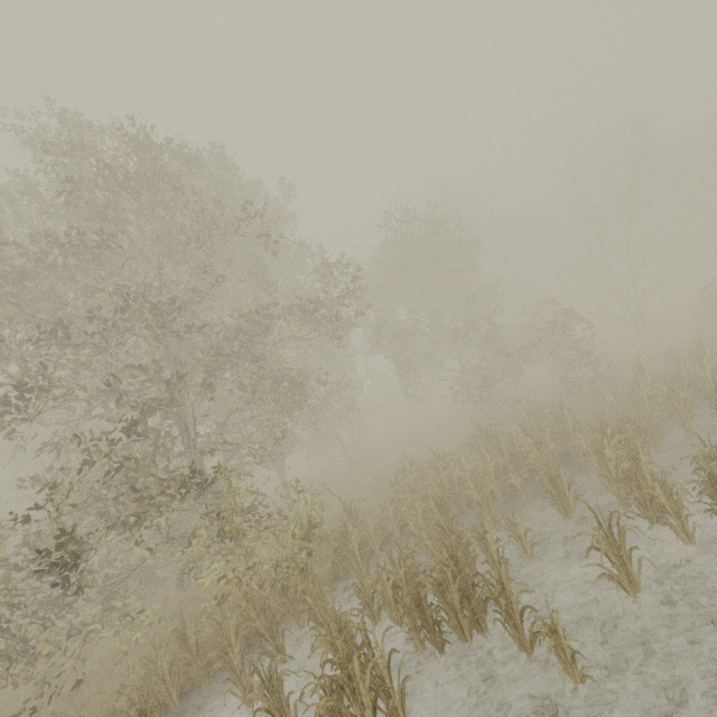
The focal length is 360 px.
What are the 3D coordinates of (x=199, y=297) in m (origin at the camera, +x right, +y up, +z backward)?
(-4.01, 1.55, -9.08)

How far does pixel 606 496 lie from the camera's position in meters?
8.85

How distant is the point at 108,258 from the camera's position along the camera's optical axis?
9008 millimetres

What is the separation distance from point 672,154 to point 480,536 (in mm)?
32961

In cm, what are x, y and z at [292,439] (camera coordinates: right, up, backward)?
(-264, -327, -1444)

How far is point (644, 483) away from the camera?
7117 millimetres

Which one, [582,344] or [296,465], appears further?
[296,465]

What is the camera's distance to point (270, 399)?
8266 mm

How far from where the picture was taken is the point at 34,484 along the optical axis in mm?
8828

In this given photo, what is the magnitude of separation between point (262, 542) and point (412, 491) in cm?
461

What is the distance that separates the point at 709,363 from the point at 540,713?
1126 centimetres

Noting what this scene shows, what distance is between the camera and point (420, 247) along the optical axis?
16562 mm

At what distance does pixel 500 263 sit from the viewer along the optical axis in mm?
30672

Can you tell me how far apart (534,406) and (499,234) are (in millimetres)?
23457

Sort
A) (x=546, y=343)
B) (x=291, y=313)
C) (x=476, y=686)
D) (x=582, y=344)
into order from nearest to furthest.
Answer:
1. (x=476, y=686)
2. (x=291, y=313)
3. (x=582, y=344)
4. (x=546, y=343)

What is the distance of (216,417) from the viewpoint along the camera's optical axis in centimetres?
1437

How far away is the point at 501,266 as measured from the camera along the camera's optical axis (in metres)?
32.9

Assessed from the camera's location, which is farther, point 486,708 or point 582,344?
point 582,344

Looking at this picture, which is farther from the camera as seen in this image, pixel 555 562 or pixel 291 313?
pixel 291 313

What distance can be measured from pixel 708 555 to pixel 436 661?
16.8ft

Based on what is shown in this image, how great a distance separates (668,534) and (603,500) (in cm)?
179

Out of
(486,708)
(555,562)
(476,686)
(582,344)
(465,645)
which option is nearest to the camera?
(486,708)
